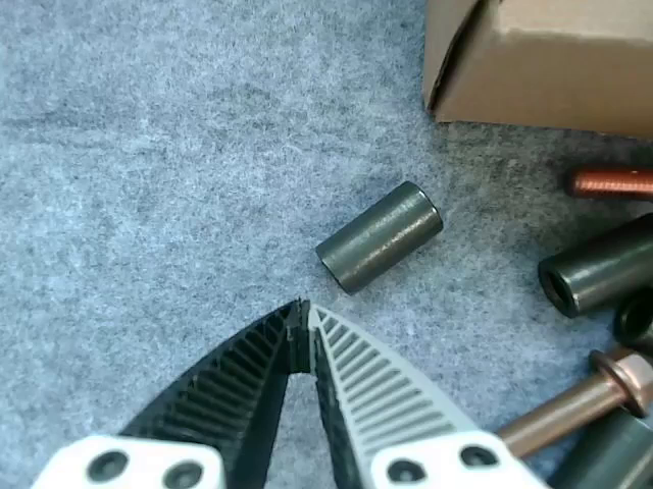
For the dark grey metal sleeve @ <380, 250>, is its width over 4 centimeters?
no
